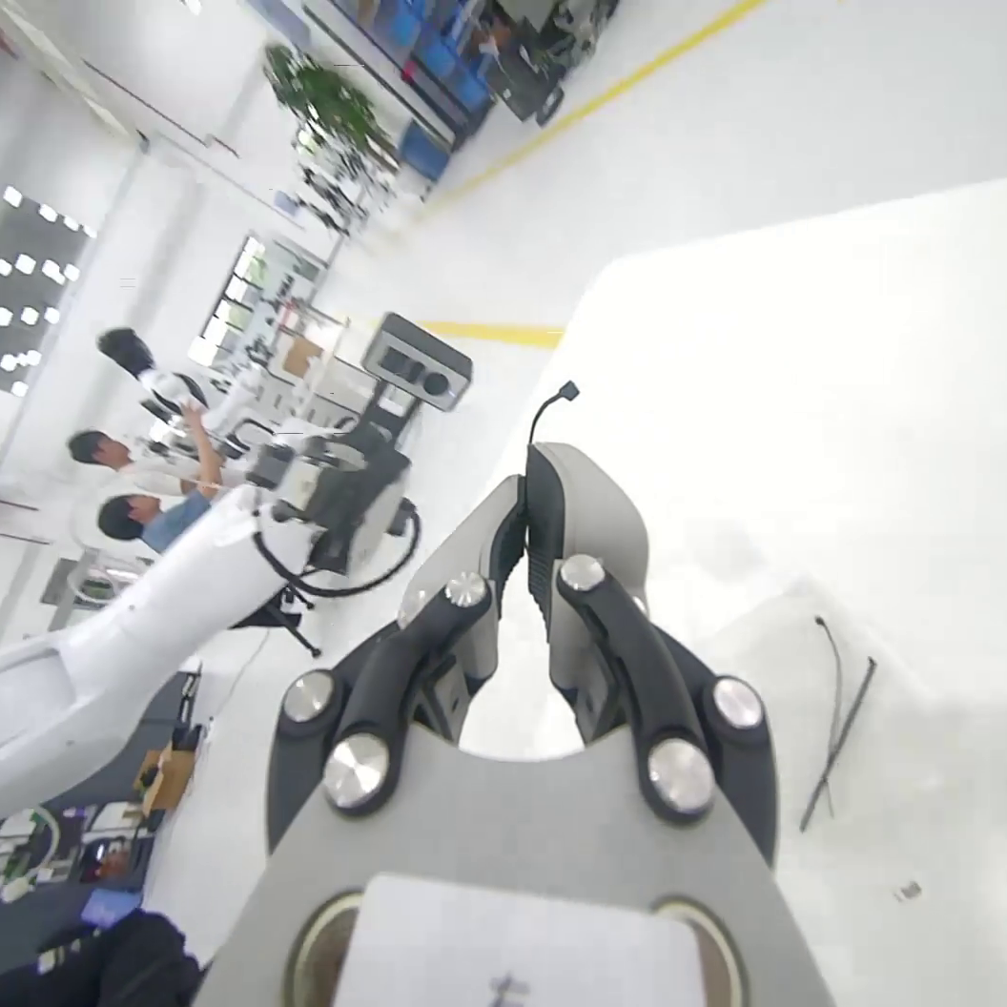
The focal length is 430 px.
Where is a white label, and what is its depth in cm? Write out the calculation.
Pixel: (429, 942)
Opposite edges: (352, 940), (695, 940)
Apparent span = 695 - 352 = 343 px
Physical span ~ 3.6 cm
Depth = focal length * physical span / apparent span = 430 * 3.6 / 343 = 4.5 cm
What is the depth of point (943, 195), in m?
0.283
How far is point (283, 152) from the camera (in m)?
5.223
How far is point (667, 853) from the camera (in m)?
0.051
